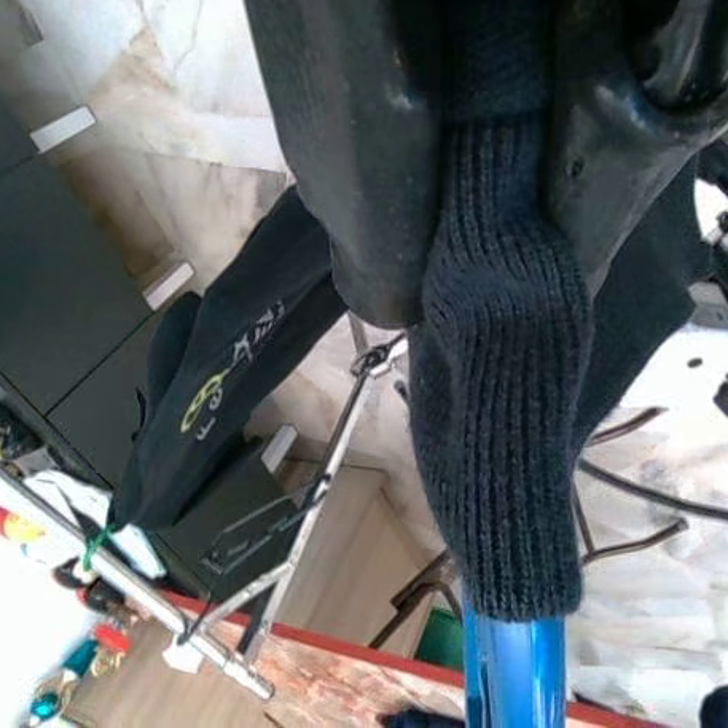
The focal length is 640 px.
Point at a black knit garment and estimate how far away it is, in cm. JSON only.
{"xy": [499, 344], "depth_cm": 6.3}
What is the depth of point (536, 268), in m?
0.063
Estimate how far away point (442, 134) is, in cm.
6.2
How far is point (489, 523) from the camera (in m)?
0.065
